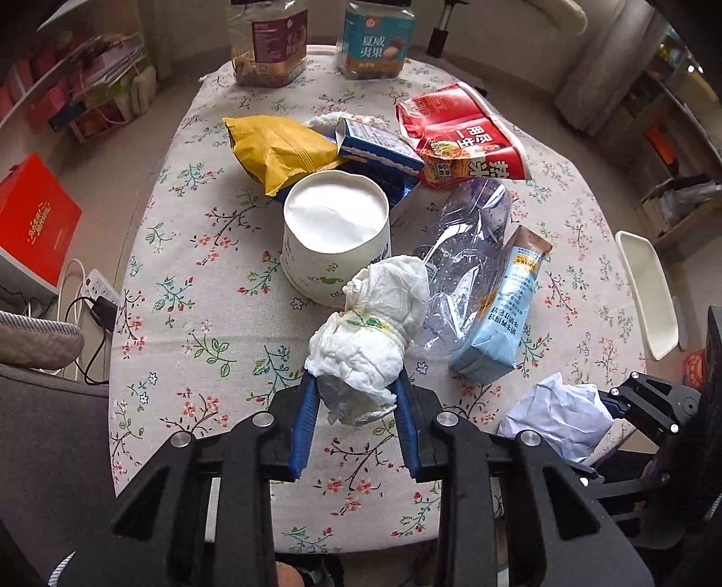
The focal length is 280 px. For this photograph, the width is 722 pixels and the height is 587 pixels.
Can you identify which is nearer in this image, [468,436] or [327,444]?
[468,436]

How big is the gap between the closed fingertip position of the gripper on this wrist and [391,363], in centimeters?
3.7

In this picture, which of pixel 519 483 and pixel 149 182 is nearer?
pixel 519 483

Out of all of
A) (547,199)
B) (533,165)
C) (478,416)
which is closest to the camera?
(478,416)

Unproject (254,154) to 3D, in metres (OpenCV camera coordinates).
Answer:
(-0.075, -0.108, 0.177)

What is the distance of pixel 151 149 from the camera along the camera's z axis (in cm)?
58.7

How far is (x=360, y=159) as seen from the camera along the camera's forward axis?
0.174 metres

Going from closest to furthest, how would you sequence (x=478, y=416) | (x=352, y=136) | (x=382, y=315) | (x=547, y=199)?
(x=382, y=315)
(x=352, y=136)
(x=478, y=416)
(x=547, y=199)

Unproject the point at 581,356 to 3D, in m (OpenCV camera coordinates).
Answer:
(0.229, 0.059, 0.208)

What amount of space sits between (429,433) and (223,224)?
0.222 m

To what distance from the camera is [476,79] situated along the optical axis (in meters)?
0.763

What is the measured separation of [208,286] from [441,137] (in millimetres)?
227

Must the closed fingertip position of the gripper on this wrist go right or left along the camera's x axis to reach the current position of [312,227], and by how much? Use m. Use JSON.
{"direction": "left", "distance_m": 0.020}

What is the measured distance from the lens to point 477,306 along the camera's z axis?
0.545ft

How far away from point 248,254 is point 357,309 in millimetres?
136

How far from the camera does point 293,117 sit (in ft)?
0.911

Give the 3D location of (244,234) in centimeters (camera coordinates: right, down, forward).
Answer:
(-9.2, -5.3, 21.4)

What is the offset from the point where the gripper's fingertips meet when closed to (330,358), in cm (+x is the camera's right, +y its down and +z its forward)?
(-0.9, -1.3, -3.1)

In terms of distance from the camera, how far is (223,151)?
0.245 m

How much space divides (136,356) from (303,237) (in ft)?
0.558

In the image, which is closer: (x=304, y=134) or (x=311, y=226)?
(x=311, y=226)

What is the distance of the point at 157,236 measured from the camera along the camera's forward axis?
7.92 inches

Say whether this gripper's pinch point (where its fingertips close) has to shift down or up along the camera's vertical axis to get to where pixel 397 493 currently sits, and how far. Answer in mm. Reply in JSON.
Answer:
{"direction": "down", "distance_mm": 100}

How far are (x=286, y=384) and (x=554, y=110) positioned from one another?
185.2cm

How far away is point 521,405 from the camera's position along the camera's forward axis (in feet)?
0.514

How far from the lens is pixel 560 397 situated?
0.131 meters

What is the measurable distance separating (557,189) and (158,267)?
1.585ft
